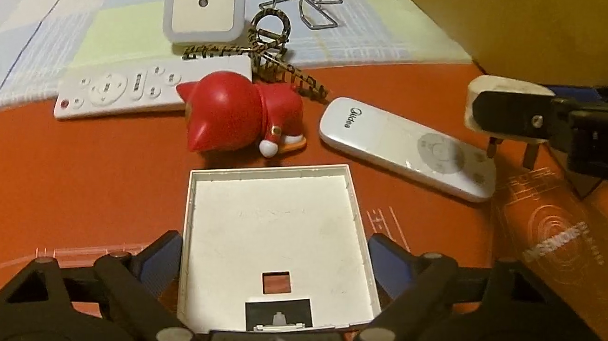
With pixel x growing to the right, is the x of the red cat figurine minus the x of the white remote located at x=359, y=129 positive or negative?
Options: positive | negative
negative

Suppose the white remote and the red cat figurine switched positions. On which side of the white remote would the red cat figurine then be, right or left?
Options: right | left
right

